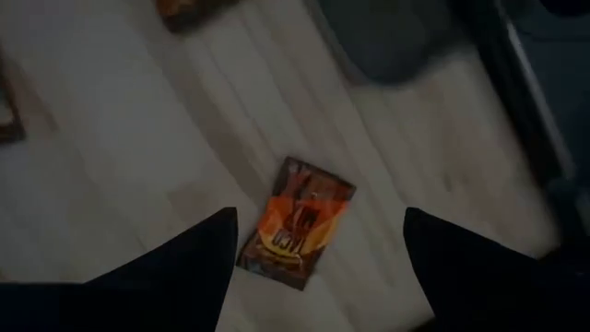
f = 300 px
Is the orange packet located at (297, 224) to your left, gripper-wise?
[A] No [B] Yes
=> B
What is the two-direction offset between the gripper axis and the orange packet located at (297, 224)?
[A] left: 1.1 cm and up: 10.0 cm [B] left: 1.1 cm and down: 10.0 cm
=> B
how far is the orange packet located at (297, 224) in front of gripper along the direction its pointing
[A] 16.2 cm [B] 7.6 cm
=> A
